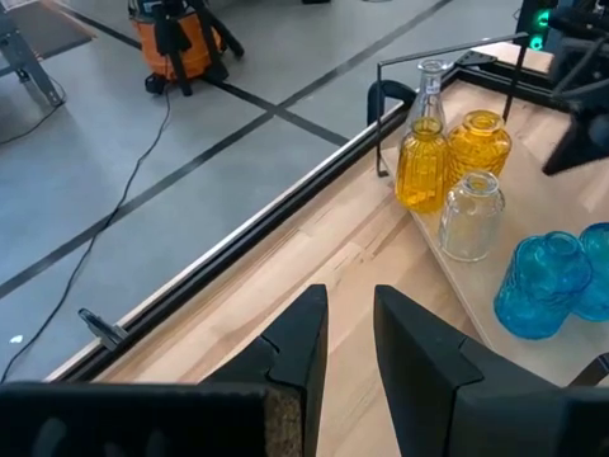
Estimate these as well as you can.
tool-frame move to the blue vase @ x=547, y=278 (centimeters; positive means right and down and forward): (17.9, 9.5, 20.7)
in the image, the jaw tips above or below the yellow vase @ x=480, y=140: below
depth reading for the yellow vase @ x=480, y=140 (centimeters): 46.6
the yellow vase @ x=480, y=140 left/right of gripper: right
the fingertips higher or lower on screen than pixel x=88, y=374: higher
